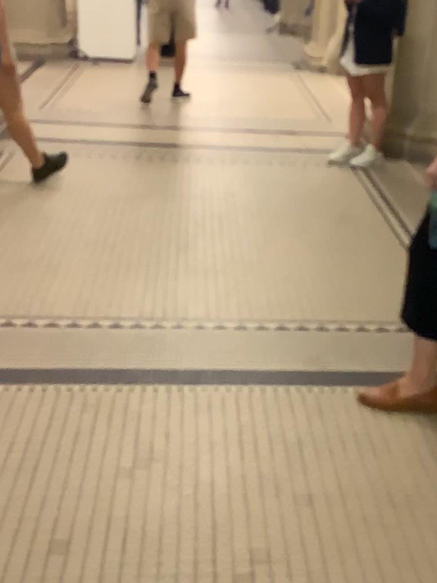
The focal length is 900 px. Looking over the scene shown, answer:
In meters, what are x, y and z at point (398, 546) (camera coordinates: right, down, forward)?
(0.45, 0.64, 2.26)

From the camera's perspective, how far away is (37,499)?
7.89 ft

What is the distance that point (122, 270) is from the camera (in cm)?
394

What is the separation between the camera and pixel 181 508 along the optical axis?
7.85 feet

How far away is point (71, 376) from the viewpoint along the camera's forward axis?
3050 mm

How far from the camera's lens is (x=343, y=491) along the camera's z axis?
2.48 m

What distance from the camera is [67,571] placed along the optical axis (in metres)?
2.15

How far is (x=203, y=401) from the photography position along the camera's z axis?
293cm

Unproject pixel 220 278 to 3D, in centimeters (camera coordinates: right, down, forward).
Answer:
(1, -6, 388)

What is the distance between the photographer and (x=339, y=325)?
3473 mm

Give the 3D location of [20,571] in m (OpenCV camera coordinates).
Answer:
(-0.46, 0.65, 2.15)

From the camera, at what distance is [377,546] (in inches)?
88.9
